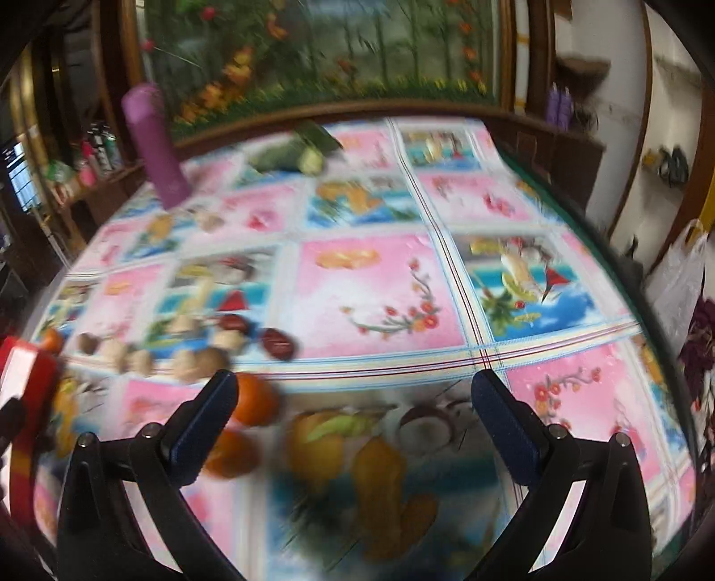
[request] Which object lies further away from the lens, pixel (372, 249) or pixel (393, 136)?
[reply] pixel (393, 136)
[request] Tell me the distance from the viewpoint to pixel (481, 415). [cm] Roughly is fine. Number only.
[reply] 9
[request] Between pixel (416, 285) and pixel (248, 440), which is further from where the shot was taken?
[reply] pixel (416, 285)
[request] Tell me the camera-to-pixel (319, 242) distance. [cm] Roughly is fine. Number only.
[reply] 25
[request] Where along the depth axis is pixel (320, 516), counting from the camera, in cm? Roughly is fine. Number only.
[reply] 10
